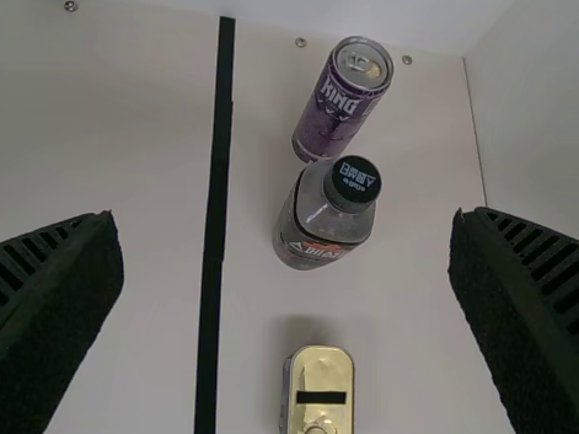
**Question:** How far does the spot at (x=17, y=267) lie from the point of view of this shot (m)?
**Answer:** 0.089 meters.

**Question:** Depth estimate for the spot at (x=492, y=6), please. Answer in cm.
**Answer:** 53.9 centimeters.

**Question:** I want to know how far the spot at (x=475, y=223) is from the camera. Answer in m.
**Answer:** 0.097 meters.

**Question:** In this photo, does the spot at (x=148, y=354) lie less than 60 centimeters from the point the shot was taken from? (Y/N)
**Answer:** Y.

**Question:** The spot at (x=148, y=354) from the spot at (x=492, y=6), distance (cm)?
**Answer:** 52.4 centimeters.

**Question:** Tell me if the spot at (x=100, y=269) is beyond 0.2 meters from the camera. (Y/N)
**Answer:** N.

